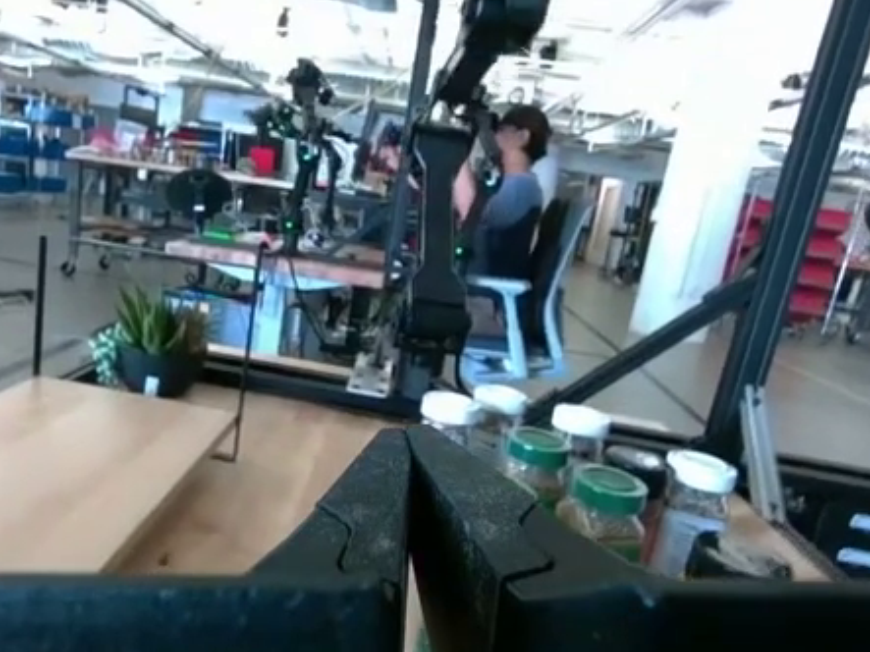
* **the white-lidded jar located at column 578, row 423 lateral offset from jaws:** right by 17.0 centimeters
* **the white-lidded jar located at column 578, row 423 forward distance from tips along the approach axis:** 35.6 centimeters
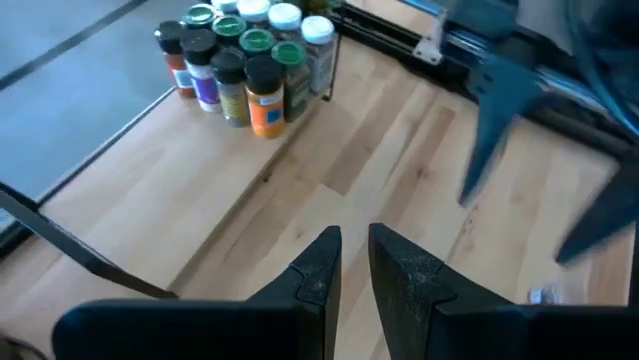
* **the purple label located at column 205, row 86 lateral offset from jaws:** left by 17.0 centimeters
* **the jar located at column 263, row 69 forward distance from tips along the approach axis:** 31.1 centimeters
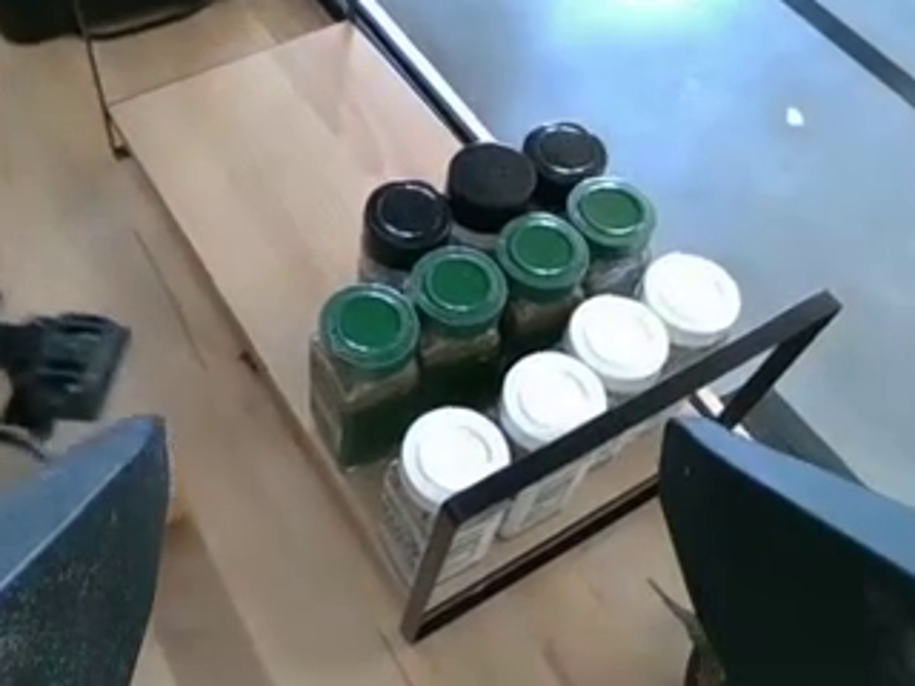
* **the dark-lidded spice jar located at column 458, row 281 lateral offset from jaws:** right by 4.8 centimeters
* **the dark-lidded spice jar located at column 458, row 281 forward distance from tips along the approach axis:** 30.7 centimeters
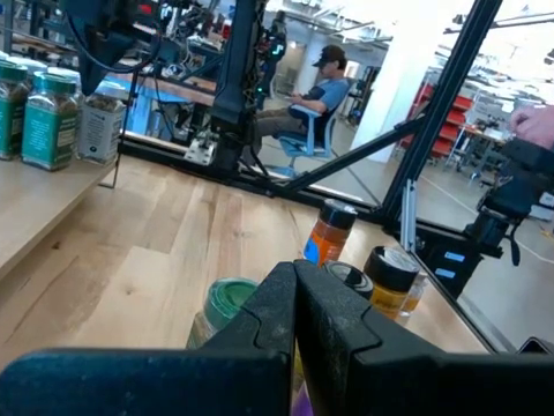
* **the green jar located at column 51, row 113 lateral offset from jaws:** left by 24.0 centimeters
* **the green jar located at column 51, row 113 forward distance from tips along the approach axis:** 33.0 centimeters
